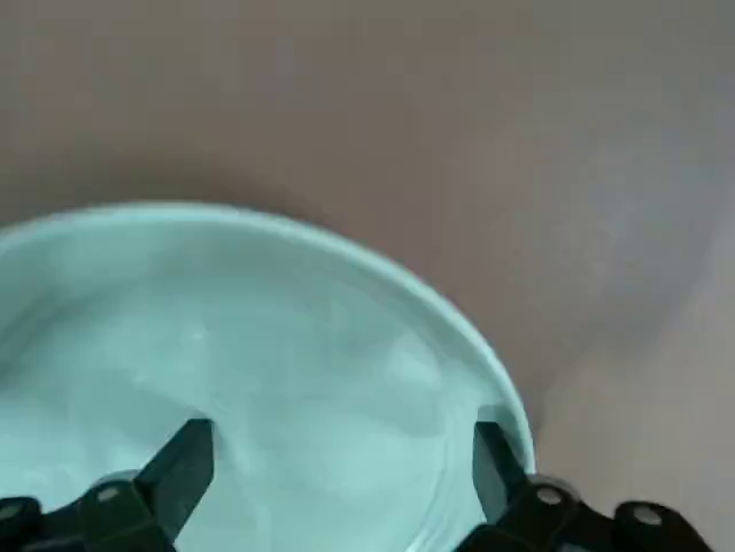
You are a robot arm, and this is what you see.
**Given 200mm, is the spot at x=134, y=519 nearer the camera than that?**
Yep.

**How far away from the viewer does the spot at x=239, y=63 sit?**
111mm.

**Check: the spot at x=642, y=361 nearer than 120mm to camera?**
Nope.

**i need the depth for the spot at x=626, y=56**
119mm.

